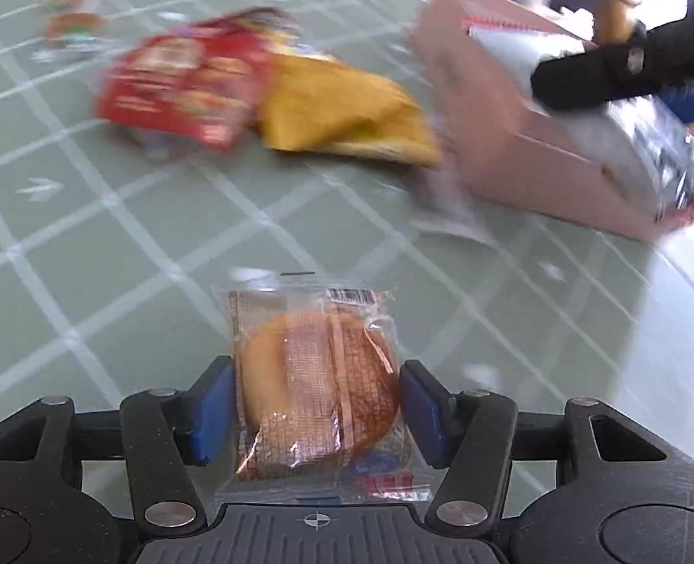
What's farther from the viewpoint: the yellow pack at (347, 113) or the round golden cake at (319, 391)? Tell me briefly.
I'd go with the yellow pack.
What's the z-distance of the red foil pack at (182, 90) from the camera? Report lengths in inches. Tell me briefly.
Somewhere near 8.1 in.
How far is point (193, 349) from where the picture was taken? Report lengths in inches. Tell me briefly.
Its depth is about 6.8 in.
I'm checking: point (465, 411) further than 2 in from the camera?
Yes
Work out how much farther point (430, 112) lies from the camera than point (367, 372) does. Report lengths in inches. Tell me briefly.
7.1 in, approximately.
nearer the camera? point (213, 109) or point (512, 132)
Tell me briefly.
point (213, 109)
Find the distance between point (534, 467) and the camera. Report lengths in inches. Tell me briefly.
I'd estimate 7.7 in.
